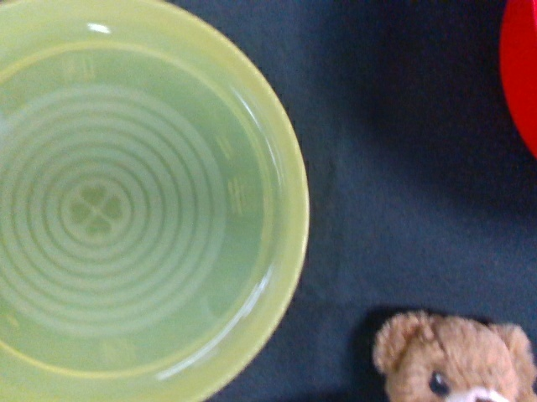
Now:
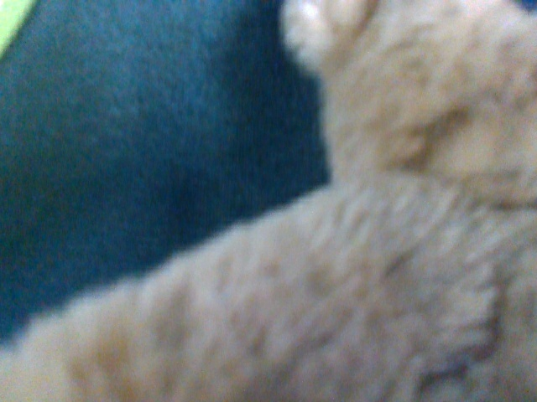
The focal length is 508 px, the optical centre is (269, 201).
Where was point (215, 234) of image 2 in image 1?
out of view
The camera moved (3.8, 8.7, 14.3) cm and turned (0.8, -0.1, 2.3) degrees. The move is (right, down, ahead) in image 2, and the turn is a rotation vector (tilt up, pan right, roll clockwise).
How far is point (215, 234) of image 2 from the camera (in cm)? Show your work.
Same point in image 1: out of view, so can't triangulate
Depth by eye: about 8.7 cm
